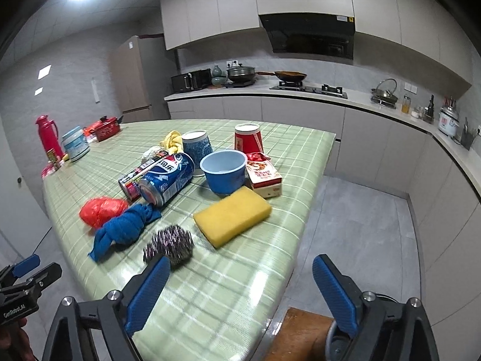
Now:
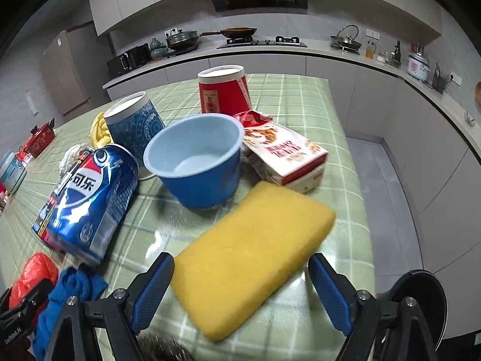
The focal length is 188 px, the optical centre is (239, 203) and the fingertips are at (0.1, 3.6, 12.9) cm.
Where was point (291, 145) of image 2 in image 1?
[268, 172]
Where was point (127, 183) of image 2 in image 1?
[187, 174]
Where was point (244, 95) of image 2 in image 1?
[257, 143]
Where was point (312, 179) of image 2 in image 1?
[273, 190]
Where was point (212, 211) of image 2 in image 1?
[224, 196]
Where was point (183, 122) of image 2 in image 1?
[222, 151]
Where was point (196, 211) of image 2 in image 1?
[218, 195]
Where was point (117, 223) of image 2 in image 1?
[176, 191]
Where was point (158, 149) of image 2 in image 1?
[207, 162]
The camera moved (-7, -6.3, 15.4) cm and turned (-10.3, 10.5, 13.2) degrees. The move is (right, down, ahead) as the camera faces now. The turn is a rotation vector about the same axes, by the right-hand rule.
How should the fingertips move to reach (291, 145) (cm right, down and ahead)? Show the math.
Match in image 1: (268, 172)
Lens distortion: small
Without the rotation = (268, 172) rotated by (10.3, -10.5, -13.2) degrees = (222, 134)
Parallax in x = 222 - 291 = -69 px
Pixels from centre = 222 - 239 = -17 px
Depth = (focal length · move right - pixels from centre · move ahead) / parallax = (188 · (-7) - (-17) · 15.4) / (-69) = (-1316 - (-261.8)) / (-69) = -1054.2 / (-69) = 15.3 cm
Right of the camera ≈ 4.5 cm
Down from the camera ≈ -5.0 cm
From the fingertips = (right, down, depth) - fingertips = (4.5, -5.0, 15.3) - (0.1, 3.6, 12.9) = (4.4, -8.6, 2.4) cm
Would the fingertips close on that exact spot? no
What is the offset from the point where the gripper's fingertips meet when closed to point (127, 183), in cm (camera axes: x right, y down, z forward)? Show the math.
Match in image 1: (187, 174)
Lens distortion: too large to triangulate
Depth ≈ 15.3 cm
Right of the camera ≈ -10.5 cm
Down from the camera ≈ -1.8 cm
From the fingertips = (right, down, depth) - fingertips = (-10.5, -1.8, 15.3) - (0.1, 3.6, 12.9) = (-10.6, -5.4, 2.4) cm
Would the fingertips close on that exact spot? no
